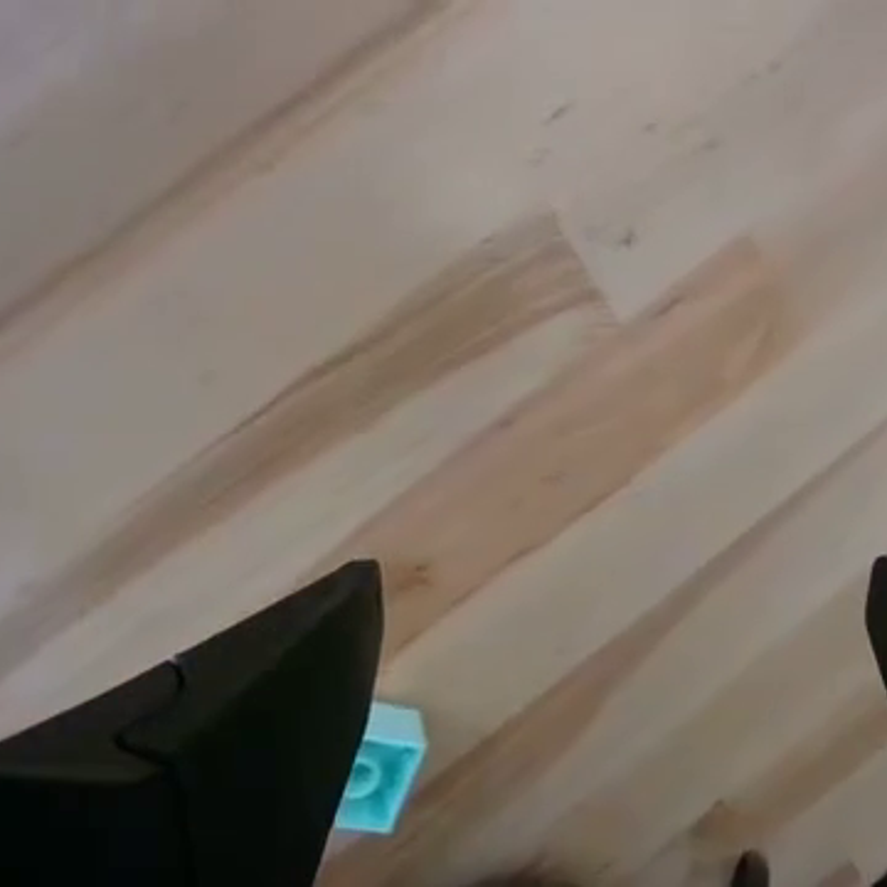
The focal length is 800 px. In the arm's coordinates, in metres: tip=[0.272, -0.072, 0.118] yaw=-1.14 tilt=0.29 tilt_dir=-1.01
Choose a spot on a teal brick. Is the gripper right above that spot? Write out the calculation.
Teal brick: at (380, 769)
Where the gripper would land: (463, 381)
Gap right in the image ≈ -0.033 m
Gap up in the image ≈ -0.111 m
Image right, in the arm's axes = (cos(yaw), sin(yaw)) = (cos(-1.14), sin(-1.14)) = (0.418, -0.909)
Image up, in the arm's axes = (-sin(yaw), cos(yaw)) = (0.909, 0.418)
Move = gap right * image right + gap up * image up = -0.033 * (0.418, -0.909) + (-0.111) * (0.909, 0.418) = (-0.115, -0.016) m
Goal = tip + move = (0.272, -0.072) + (-0.115, -0.016) = (0.157, -0.088) m
Length of the move = sqrt((-0.115)^2 + (-0.016)^2) = 0.116 m
Lined up (within 0.02 m)? 0.116 >= 0.02, so no
